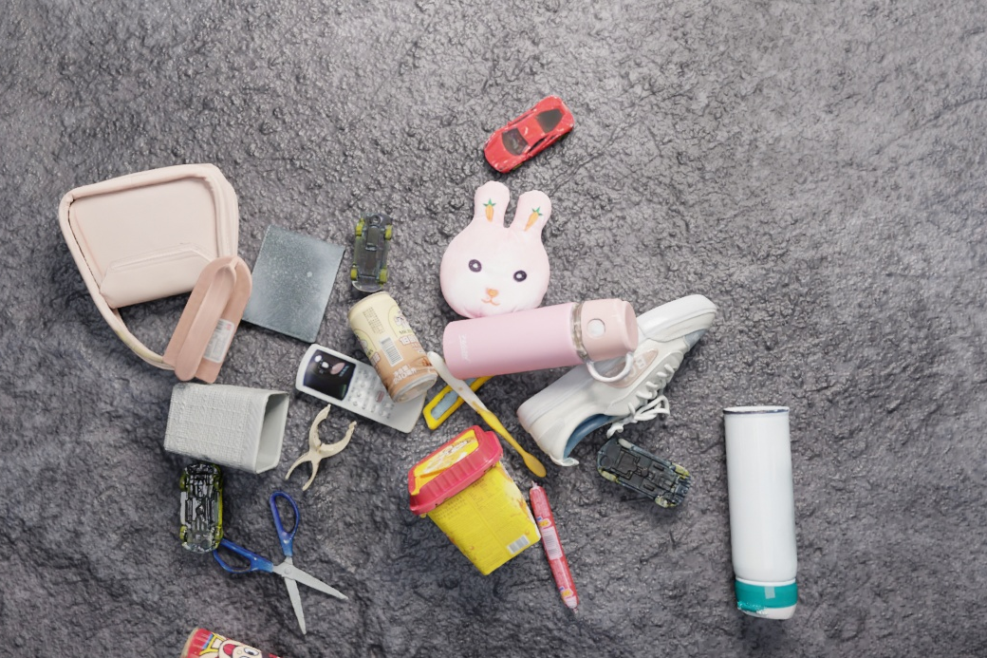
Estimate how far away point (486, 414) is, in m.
0.974
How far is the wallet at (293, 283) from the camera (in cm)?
102.0
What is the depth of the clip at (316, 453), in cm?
100.2
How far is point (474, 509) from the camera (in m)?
0.892
